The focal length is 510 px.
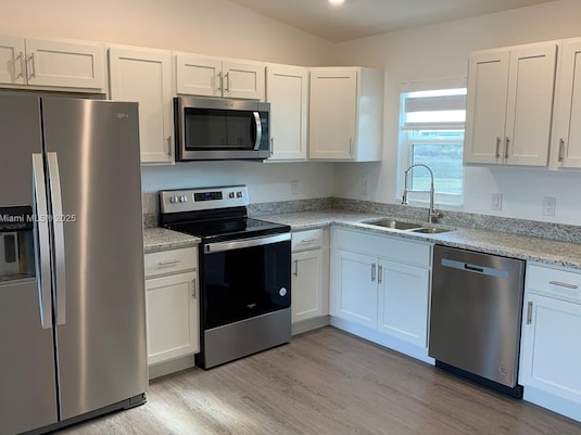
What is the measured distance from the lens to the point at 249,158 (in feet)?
12.1

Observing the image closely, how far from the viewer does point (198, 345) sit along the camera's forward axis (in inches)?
132

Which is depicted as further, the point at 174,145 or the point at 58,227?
the point at 174,145

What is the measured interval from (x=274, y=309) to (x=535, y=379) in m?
1.73

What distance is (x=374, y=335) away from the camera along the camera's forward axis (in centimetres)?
390

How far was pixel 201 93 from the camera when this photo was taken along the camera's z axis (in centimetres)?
346

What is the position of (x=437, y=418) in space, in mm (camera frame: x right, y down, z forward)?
(814, 1116, 2831)

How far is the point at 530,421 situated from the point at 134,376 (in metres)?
2.22

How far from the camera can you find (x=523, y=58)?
9.99 feet

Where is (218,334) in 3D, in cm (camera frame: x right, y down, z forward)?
(-48, 78, 339)

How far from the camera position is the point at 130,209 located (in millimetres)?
2707

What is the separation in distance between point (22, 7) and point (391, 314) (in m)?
3.08

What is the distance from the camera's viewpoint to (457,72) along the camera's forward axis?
12.3ft

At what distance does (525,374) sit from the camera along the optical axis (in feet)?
9.64

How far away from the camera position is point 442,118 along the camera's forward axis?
3.87m

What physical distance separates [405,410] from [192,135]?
2.15 meters

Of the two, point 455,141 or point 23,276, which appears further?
point 455,141

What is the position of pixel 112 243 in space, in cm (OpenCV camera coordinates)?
(-94, 14, 267)

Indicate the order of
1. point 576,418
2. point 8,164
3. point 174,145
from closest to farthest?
point 8,164
point 576,418
point 174,145

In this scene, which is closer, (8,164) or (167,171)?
(8,164)

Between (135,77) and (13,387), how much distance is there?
6.13ft

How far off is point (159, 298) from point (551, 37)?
2950mm

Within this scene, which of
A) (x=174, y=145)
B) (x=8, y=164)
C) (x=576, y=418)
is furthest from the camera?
(x=174, y=145)
